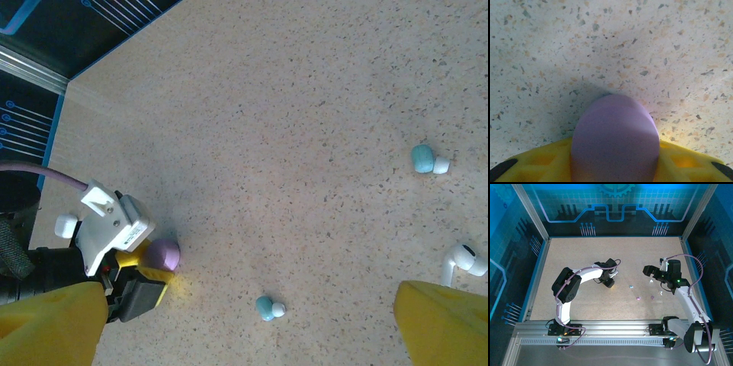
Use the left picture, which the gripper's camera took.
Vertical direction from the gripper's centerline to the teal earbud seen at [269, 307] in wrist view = Down
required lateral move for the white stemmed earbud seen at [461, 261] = Right
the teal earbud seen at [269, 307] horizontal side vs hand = Right
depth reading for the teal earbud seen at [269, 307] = 26.4 cm
